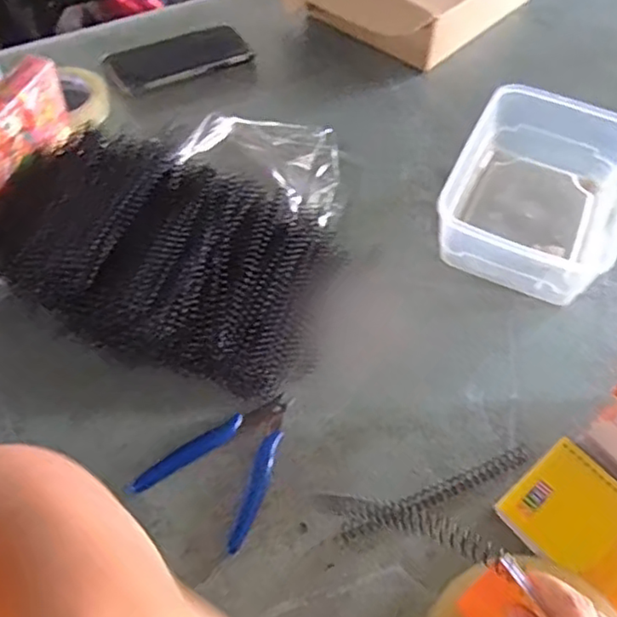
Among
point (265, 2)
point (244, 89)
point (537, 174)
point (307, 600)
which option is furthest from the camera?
point (265, 2)

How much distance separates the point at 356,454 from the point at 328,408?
0.145 feet

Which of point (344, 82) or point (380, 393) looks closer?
point (380, 393)

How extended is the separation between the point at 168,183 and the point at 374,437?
0.266m

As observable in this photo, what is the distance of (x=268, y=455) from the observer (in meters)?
0.471

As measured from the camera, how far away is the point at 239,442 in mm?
478

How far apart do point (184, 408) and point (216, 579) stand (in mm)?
131

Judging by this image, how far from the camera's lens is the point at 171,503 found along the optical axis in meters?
0.455

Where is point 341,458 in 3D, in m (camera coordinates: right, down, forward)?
(0.026, 0.114, 0.475)

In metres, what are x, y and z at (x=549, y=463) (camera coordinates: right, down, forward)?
(0.174, 0.112, 0.439)

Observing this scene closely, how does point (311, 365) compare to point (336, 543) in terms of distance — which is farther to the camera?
point (311, 365)

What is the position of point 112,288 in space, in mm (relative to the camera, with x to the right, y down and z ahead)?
(-140, -14, 463)

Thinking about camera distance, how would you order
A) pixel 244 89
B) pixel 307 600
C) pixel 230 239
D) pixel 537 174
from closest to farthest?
1. pixel 307 600
2. pixel 230 239
3. pixel 537 174
4. pixel 244 89

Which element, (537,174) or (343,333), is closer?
(343,333)

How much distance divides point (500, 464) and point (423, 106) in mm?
451

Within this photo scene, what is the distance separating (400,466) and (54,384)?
0.283 meters

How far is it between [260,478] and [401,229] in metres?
0.289

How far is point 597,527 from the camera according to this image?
408 mm

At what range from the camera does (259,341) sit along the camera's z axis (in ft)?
1.623

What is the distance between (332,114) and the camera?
72.7 centimetres

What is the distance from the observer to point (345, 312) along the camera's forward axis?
0.549 m

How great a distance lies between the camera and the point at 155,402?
1.648ft

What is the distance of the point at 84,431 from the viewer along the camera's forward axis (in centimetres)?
49.4
